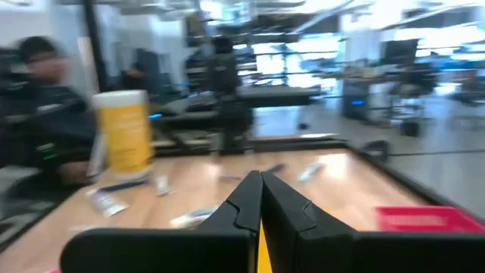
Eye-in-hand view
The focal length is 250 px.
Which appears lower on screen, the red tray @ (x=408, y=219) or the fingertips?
the red tray @ (x=408, y=219)
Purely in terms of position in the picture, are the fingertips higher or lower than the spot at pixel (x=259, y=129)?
lower
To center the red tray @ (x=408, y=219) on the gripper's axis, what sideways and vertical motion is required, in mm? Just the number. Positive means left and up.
(-228, -175)
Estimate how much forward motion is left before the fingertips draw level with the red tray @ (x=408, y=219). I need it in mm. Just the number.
188
